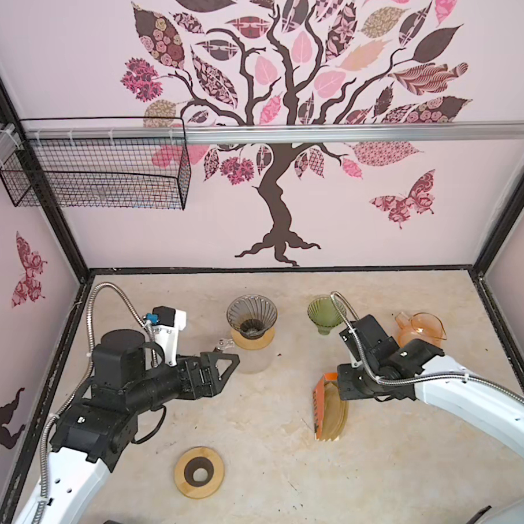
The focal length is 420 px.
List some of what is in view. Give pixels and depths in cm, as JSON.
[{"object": "black wire basket", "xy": [58, 162], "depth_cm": 95.9}, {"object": "green glass dripper", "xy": [327, 312], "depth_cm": 106.8}]
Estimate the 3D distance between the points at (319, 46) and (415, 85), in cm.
22.6
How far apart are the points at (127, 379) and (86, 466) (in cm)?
11.6
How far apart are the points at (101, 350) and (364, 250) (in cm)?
89.9
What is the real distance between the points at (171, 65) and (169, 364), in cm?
60.8
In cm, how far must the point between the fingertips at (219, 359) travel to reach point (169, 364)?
10.8
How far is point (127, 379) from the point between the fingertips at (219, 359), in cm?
20.3
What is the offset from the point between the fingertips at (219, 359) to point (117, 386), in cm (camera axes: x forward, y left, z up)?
-18.9, 11.0, -1.2
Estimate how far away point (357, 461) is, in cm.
88.6
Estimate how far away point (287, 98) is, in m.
0.901
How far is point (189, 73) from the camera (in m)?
0.855
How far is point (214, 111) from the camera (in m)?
0.918
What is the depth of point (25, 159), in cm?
94.0
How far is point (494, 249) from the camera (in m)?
1.193
